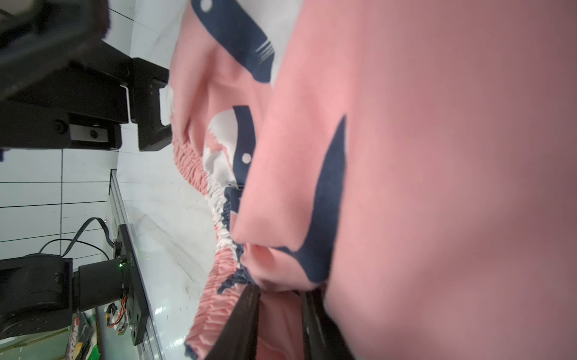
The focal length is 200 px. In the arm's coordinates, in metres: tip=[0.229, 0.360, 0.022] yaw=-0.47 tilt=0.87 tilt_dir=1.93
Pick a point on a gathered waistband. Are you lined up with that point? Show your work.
Gathered waistband: at (215, 200)
Going straight down, the gripper lands at: (284, 295)
Offset right in the picture ≈ -0.031 m
Offset up in the picture ≈ 0.041 m
Picture right, in the arm's axes = (cos(yaw), sin(yaw)) = (cos(-0.47), sin(-0.47)) = (0.892, -0.453)
Picture up, in the arm's axes = (-sin(yaw), cos(yaw)) = (0.453, 0.892)
Move = offset right * picture right + offset up * picture up = -0.031 * (0.892, -0.453) + 0.041 * (0.453, 0.892) = (-0.009, 0.051) m
New position = tip + move = (0.229, 0.360) + (-0.009, 0.051) = (0.220, 0.411) m
Length of the move = sqrt((-0.009)^2 + 0.051^2) = 0.052 m
Lined up (within 0.02 m)? 0.052 >= 0.02, so no
